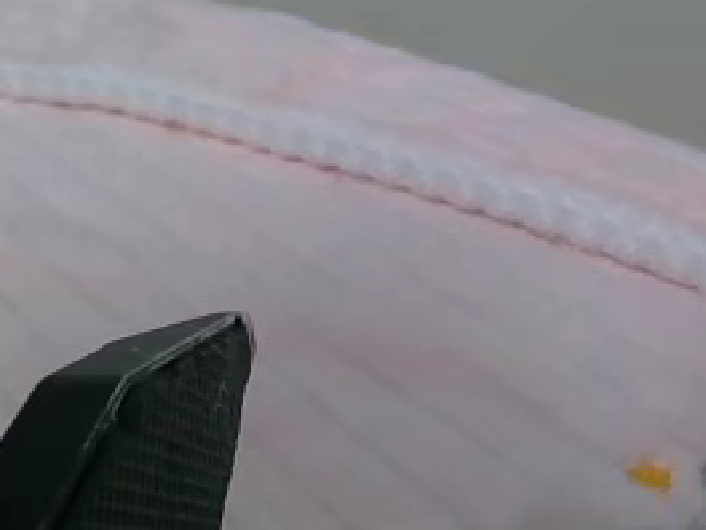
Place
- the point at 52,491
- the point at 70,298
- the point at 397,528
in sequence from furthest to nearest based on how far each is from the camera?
1. the point at 70,298
2. the point at 397,528
3. the point at 52,491

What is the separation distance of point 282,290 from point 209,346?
11.5 centimetres

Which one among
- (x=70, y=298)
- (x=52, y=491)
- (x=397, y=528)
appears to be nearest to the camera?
(x=52, y=491)

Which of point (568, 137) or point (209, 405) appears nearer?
point (209, 405)

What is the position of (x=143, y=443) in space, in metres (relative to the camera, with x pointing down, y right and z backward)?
(0.013, -0.015, -0.080)

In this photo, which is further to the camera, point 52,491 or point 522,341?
point 522,341

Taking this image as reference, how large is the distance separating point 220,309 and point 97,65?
0.111 meters

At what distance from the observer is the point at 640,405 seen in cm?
16.7

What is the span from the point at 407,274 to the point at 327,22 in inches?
4.91

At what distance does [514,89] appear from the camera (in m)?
0.246

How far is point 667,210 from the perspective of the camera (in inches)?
7.80

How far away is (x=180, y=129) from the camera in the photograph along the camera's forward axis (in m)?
0.266

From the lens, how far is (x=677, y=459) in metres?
0.158

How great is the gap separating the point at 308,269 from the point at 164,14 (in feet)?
0.411

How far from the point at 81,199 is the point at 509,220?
0.333 ft

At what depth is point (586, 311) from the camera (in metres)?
0.186

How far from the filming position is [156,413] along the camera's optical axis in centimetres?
8.3

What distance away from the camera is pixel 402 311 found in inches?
7.80

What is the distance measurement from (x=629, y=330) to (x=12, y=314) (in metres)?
0.124

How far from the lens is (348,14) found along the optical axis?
1.016ft

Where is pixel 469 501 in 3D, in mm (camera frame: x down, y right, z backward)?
(36, 18, -162)

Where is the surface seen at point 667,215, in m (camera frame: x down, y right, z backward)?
(-0.010, 0.060, -0.197)

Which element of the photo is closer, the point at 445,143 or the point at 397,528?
the point at 397,528
